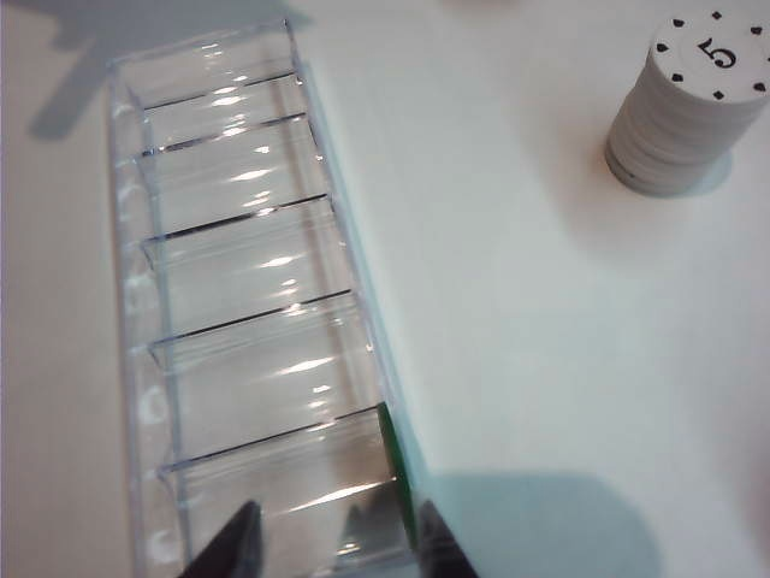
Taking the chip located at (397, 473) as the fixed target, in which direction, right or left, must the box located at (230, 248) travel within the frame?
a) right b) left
a
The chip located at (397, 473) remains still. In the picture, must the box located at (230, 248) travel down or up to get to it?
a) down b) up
a
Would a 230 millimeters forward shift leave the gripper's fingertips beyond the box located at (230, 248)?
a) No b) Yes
b
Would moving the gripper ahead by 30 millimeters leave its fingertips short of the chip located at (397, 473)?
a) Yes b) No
a
